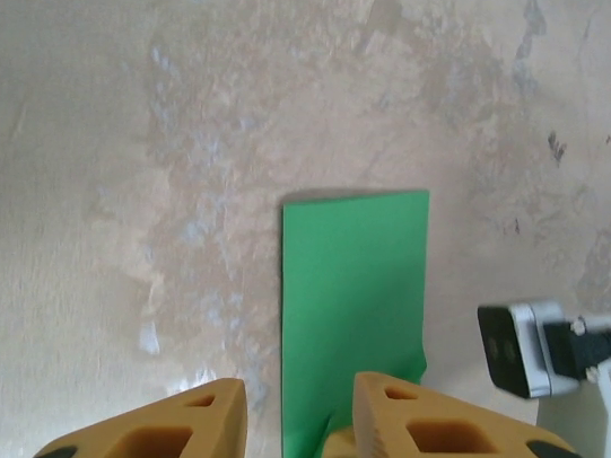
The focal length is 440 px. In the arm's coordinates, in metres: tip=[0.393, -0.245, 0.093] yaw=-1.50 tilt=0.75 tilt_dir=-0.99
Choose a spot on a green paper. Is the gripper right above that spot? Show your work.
Green paper: pixel (354, 252)
Where the gripper would land: (159, 312)
Error right in the picture ≈ 0.093 m
Error up in the picture ≈ 0.012 m
Picture right, in the arm's axes = (cos(yaw), sin(yaw)) = (cos(-1.50), sin(-1.50)) = (0.071, -0.997)
Picture up, in the arm's axes = (-sin(yaw), cos(yaw)) = (0.997, 0.071)
Move = error right × picture right + error up × picture up = 0.093 × (0.071, -0.997) + 0.012 × (0.997, 0.071) = (0.019, -0.092) m
New position = tip + move = (0.393, -0.245) + (0.019, -0.092) = (0.412, -0.337) m
Distance to move = √(0.019² + (-0.092)²) = 0.094 m
Lined up (within 0.02 m)? 0.094 ≥ 0.02, so no
